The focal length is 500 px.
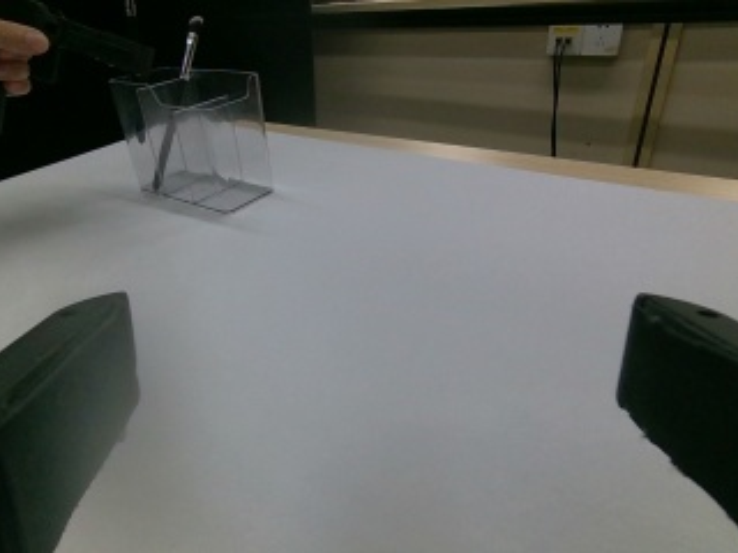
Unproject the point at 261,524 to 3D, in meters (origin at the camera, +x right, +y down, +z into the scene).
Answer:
(-0.038, 0.087, 0.174)

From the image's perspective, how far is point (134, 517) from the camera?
17.7cm

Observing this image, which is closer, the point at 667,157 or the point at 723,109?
the point at 723,109

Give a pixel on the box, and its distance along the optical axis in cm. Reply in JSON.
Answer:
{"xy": [199, 139], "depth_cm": 37.6}

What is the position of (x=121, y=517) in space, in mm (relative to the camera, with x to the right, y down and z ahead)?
(-92, 89, 177)

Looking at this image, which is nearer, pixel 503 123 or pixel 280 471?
pixel 280 471

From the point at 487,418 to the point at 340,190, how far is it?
26.9 centimetres

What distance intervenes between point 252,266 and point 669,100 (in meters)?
1.357

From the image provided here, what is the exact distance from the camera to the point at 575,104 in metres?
1.403

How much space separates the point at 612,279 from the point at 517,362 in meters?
0.096

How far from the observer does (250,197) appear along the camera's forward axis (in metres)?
0.418

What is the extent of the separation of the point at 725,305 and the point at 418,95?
1.468 metres

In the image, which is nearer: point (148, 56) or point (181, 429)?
point (181, 429)

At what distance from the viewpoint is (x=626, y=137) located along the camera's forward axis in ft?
4.545

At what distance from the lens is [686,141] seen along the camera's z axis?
133.5 cm

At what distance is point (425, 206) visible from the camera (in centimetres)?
39.6

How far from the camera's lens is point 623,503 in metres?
0.176

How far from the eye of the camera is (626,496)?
0.585ft
